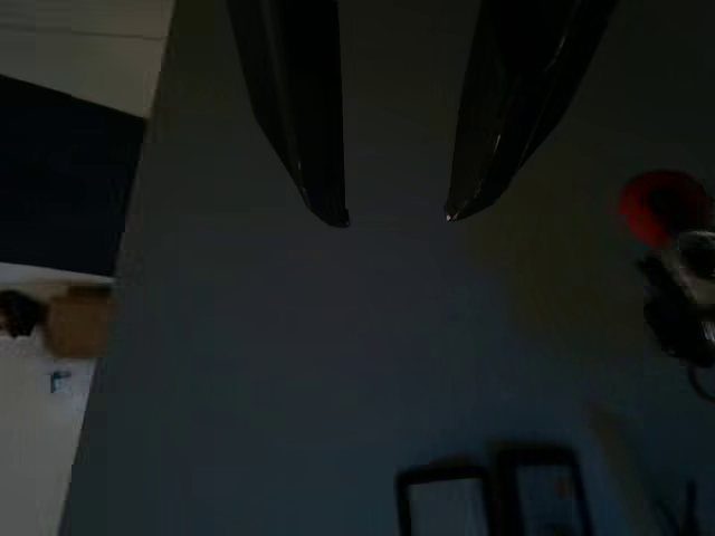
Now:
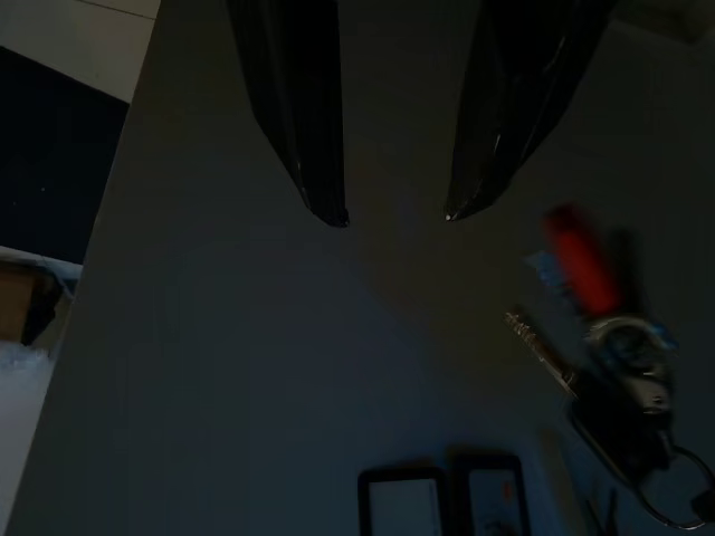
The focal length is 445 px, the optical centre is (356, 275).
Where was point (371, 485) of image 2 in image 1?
[410, 487]
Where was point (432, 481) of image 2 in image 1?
[477, 480]
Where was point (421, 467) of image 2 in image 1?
[462, 465]
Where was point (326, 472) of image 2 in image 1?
[361, 476]
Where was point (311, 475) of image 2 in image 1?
[345, 479]
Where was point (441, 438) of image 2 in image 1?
[482, 433]
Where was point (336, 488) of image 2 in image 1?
[372, 491]
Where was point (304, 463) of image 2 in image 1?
[337, 467]
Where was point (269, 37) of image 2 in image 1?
on the gripper
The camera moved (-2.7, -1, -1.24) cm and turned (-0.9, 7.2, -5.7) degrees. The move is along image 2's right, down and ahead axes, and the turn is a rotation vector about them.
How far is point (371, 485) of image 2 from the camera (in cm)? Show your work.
Match in image 1: (410, 487)
Lens distortion: small
Corrected for the turn = (410, 487) rotated by (0.9, -7.2, 5.7) degrees = (333, 479)
Parallax in x = 333 - 371 = -38 px
Pixels from centre = 333 - 356 = -23 px
Depth = (focal length × move right - pixels from centre × move ahead) / parallax = (445 × (-2.7) - (-23) × (-1.24)) / (-38) = (-1201.5 - 28.52) / (-38) = -1230.02 / (-38) = 32.4 cm
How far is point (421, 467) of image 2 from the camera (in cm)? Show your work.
Match in image 1: (462, 465)
Lens distortion: small
Corrected for the turn = (462, 465) rotated by (0.9, -7.2, 5.7) degrees = (386, 460)
Parallax in x = 386 - 421 = -35 px
Pixels from centre = 386 - 356 = 30 px
Depth = (focal length × move right - pixels from centre × move ahead) / parallax = (445 × (-2.7) - 30 × (-1.24)) / (-35) = (-1201.5 - (-37.2)) / (-35) = -1164.3 / (-35) = 33.3 cm
